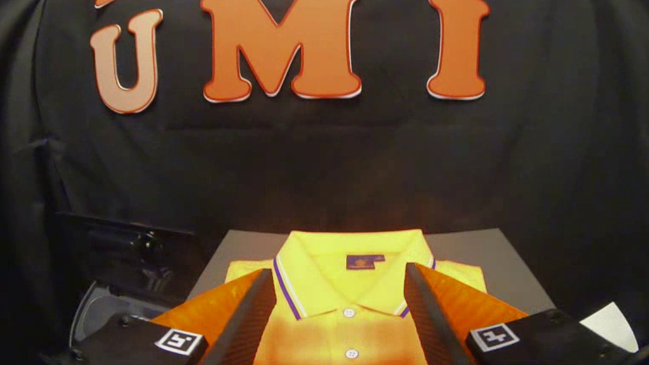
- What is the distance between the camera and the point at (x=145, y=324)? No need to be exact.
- Approximately 7 centimetres.
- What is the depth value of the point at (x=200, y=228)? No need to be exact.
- The camera is 87 centimetres from the point at (x=200, y=228).
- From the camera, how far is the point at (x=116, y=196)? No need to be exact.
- Somewhere near 86 centimetres.
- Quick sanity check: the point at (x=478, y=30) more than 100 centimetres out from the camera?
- no
